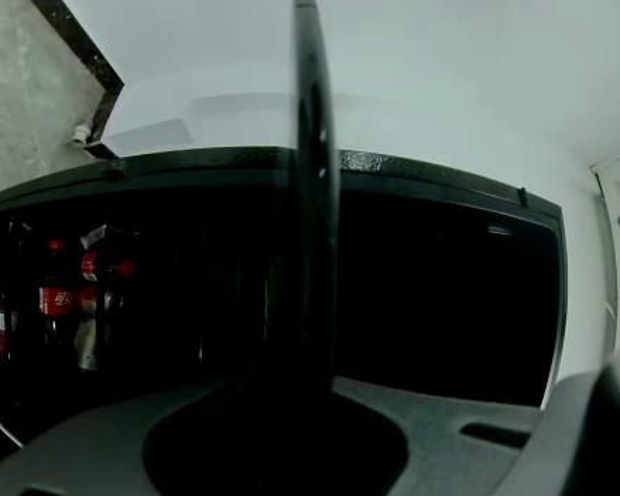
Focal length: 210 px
From the camera's point of view, is the spot at x=404, y=127 or the spot at x=116, y=187 farther away?
Answer: the spot at x=404, y=127
Give me the depth of the spot at x=181, y=136.
Answer: approx. 56.5 cm
Estimate how far from the lens the spot at x=126, y=127 is.
Answer: approx. 48.8 cm
Which of the spot at x=382, y=108 and the shelf at x=228, y=160 is the camera farther from?
Answer: the spot at x=382, y=108
Work out how far the spot at x=252, y=173 is from the camera's viewpoint.
Answer: approx. 14.8 cm
How far apart, point to point, are the shelf at x=228, y=160 and the spot at x=116, y=187?
Answer: approx. 10.3 cm
